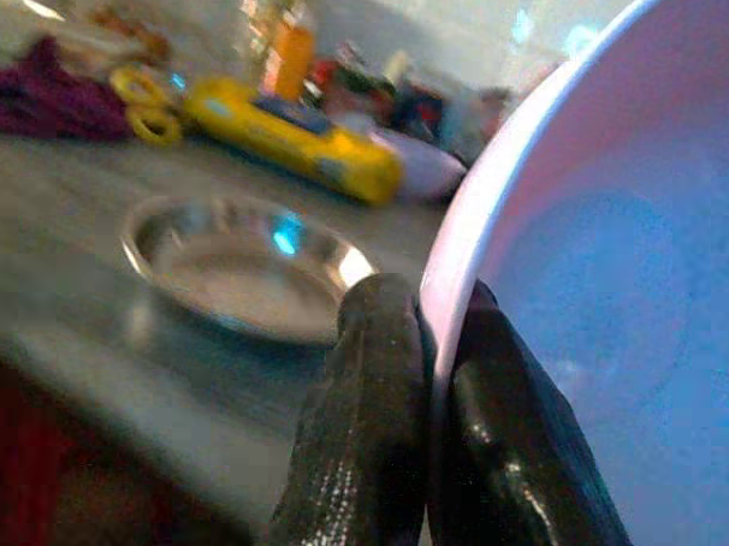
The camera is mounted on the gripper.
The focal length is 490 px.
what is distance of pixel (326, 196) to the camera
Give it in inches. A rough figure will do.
20 in
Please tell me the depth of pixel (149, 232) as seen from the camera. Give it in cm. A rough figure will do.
29 cm
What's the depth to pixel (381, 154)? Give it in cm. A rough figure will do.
51 cm
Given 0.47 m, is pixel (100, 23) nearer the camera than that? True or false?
False
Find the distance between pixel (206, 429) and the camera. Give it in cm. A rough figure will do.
19 cm
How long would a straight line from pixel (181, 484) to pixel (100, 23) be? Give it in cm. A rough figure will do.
91 cm
